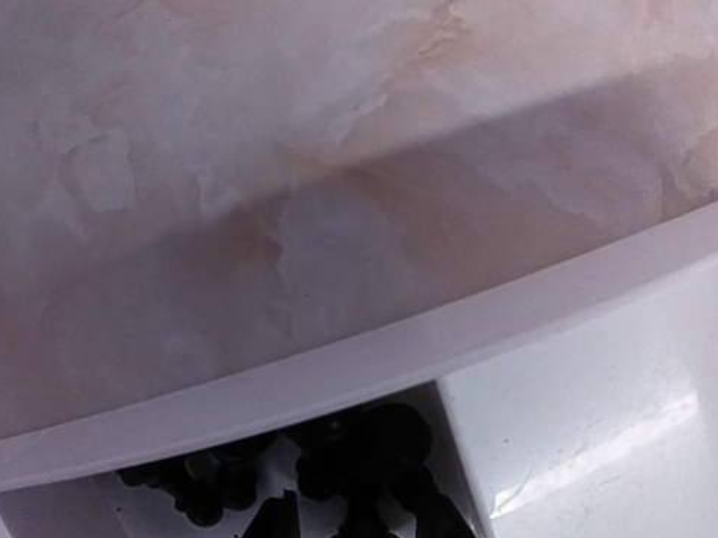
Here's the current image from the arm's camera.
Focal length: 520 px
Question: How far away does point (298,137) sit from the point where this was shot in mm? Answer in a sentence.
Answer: It's roughly 96 mm from the lens.

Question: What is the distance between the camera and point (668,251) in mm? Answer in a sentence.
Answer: It's 75 mm away.

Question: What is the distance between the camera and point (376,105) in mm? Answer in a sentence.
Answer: The depth is 95 mm.

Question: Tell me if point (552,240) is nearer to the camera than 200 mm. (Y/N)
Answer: Y

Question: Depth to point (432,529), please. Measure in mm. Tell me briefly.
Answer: 81 mm.

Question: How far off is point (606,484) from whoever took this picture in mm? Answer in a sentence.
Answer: It's roughly 101 mm from the lens.

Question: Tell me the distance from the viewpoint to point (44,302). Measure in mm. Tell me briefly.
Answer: About 99 mm from the camera.

